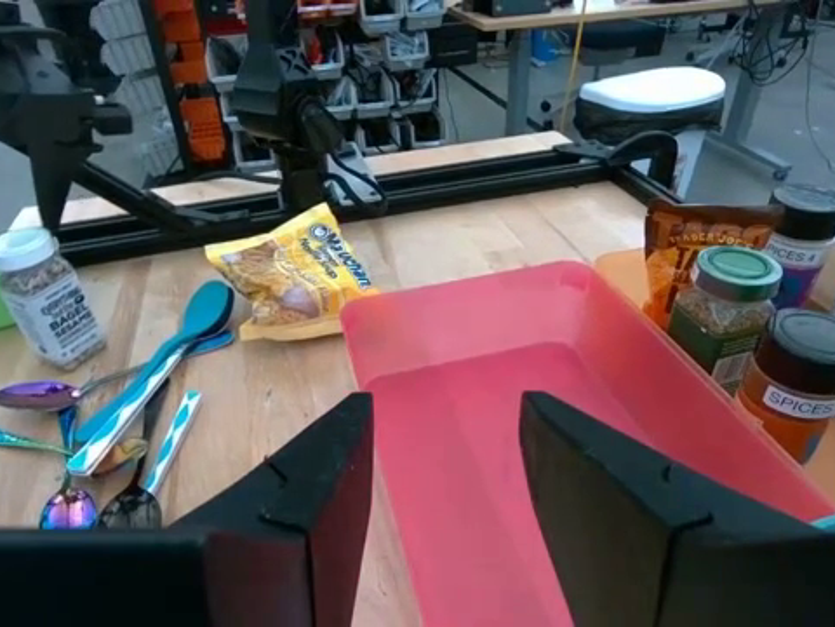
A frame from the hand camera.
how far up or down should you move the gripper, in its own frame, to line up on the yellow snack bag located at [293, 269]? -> 70 millimeters down
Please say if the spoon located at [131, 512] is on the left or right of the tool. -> left
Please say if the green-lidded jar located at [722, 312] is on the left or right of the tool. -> right
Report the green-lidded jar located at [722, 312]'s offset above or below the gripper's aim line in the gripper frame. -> 55 millimeters down
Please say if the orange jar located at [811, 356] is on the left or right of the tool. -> right
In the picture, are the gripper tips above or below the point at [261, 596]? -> above
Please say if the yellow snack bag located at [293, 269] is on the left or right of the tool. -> left
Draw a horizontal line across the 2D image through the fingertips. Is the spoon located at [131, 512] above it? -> nope
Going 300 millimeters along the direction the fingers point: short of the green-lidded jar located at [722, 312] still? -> nope
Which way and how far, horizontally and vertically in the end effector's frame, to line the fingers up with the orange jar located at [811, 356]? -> 188 millimeters right, then 54 millimeters down
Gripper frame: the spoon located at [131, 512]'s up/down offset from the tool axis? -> 166 millimeters down
